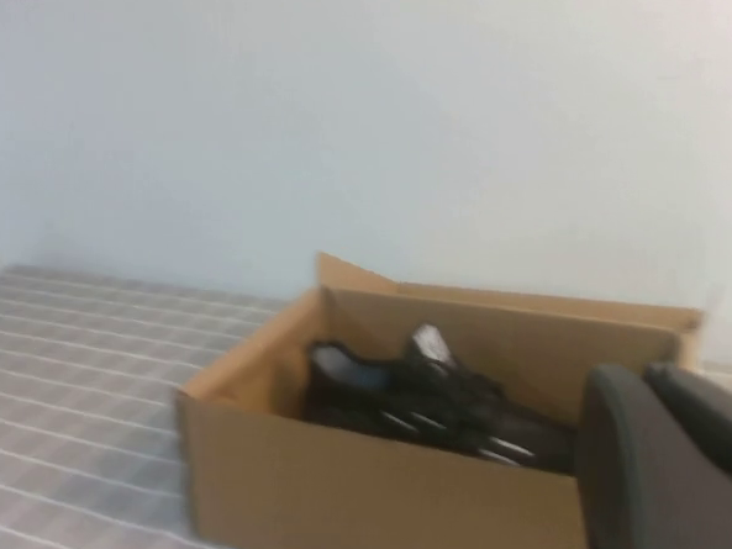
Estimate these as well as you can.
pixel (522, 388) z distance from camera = 60.7 centimeters
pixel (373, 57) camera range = 79.1 centimeters
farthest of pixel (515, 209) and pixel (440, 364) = Pixel (515, 209)
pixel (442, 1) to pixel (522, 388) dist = 39.1 centimeters
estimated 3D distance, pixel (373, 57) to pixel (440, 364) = 37.7 centimeters
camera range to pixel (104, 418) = 70.8 centimeters
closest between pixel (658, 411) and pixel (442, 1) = Pixel (658, 411)
